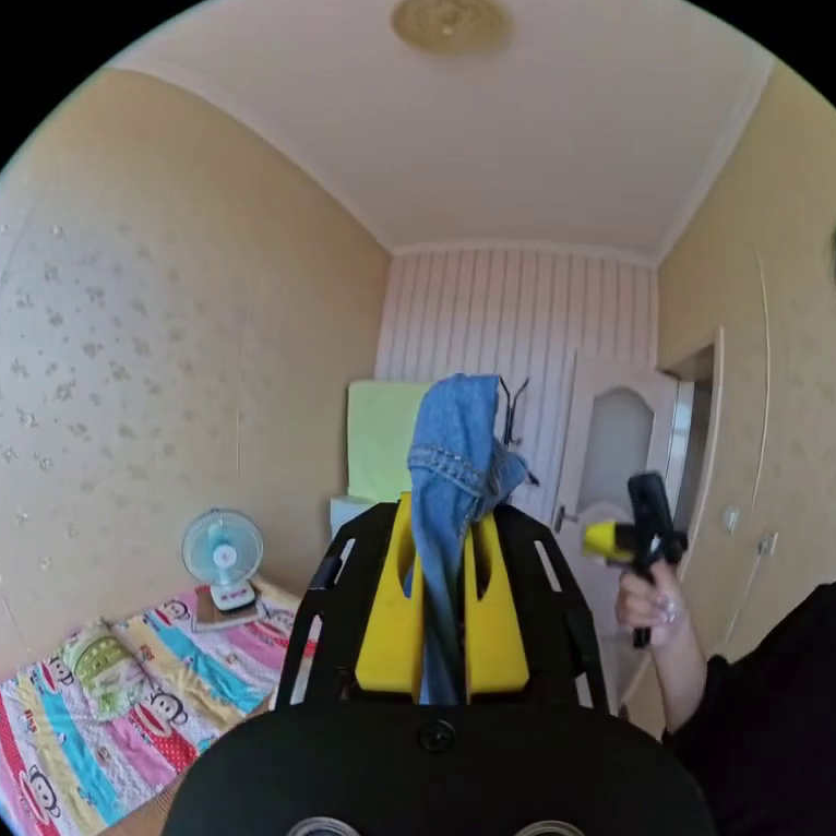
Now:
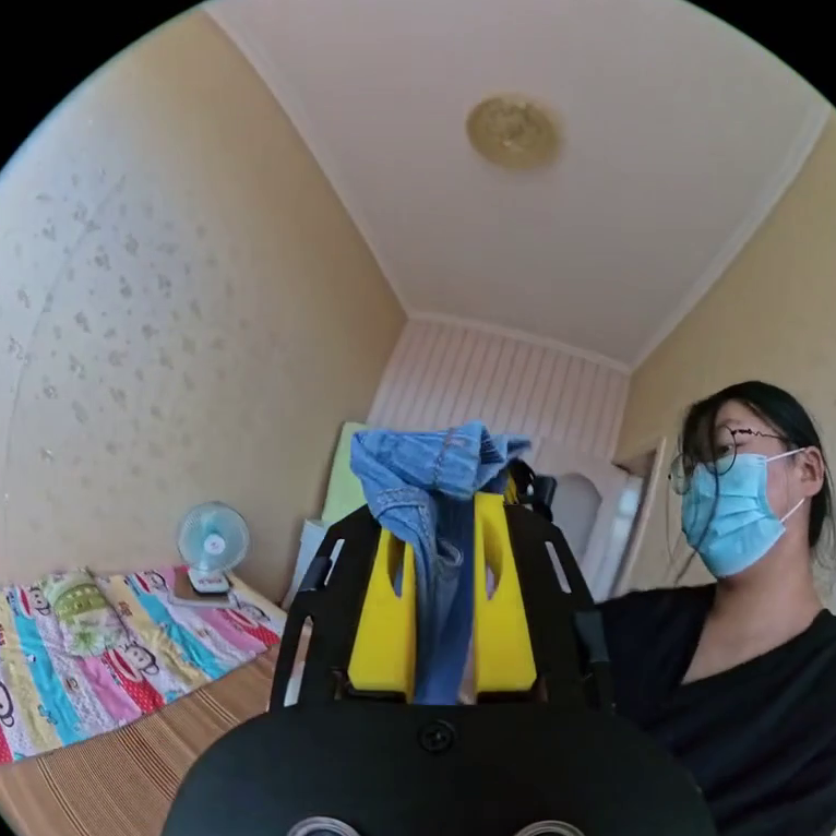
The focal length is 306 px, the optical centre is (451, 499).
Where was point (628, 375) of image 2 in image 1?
[653, 271]
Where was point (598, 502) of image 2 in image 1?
[650, 418]
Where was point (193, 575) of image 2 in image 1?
[215, 593]
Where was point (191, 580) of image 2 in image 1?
[214, 599]
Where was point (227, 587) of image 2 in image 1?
[253, 597]
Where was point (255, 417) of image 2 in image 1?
[243, 400]
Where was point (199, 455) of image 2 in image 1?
[188, 459]
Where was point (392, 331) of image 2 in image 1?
[378, 276]
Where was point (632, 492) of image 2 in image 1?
[684, 403]
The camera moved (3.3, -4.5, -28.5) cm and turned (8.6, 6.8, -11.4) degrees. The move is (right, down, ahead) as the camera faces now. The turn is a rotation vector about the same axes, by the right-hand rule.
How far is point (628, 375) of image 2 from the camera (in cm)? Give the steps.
Same point in image 1: (653, 271)
Lens distortion: too large to triangulate
Estimated depth: about 223.8 cm
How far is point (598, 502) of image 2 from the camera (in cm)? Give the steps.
Same point in image 1: (650, 418)
Lens distortion: too large to triangulate
Estimated depth: about 226.8 cm
